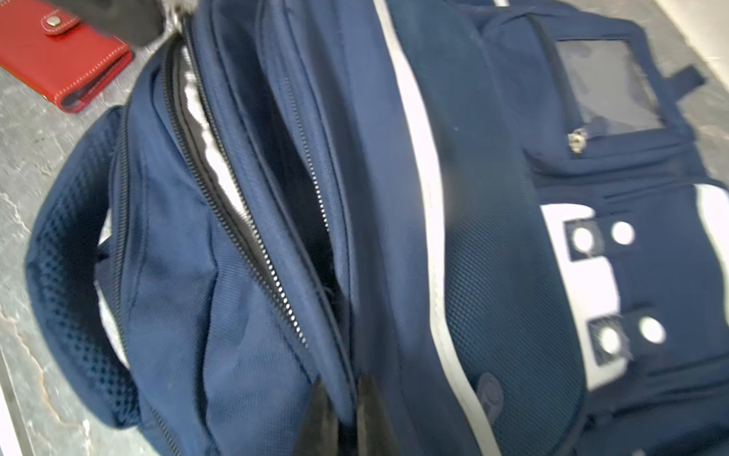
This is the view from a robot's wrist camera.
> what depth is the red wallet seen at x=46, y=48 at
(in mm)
Close to 227 mm.
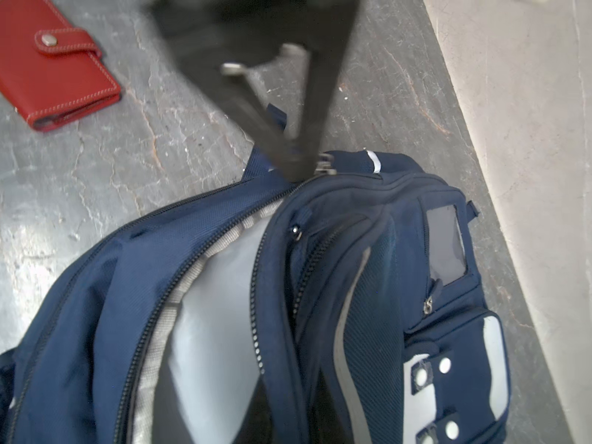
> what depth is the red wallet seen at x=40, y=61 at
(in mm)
Close to 207 mm.
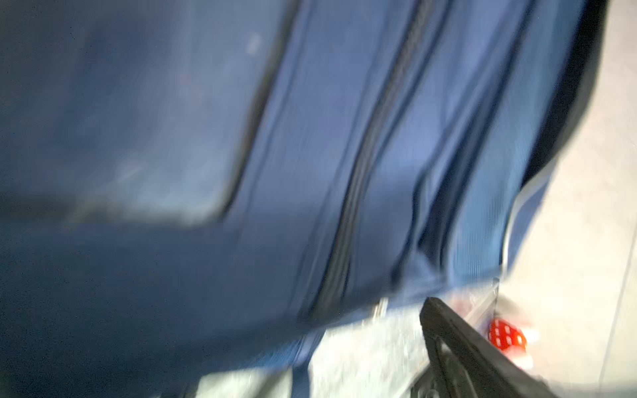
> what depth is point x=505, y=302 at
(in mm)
Close to 543 mm.
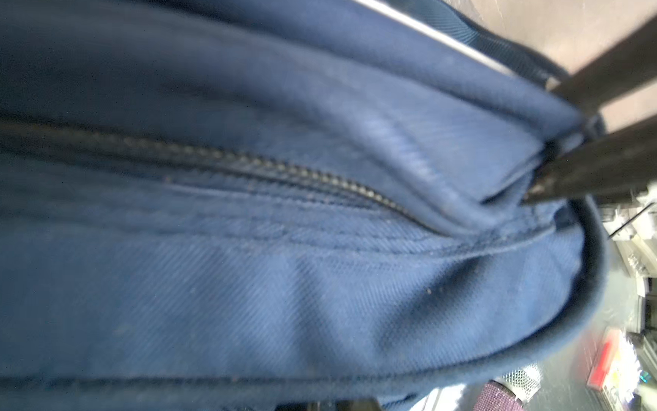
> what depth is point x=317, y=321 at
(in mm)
Close to 65 mm.
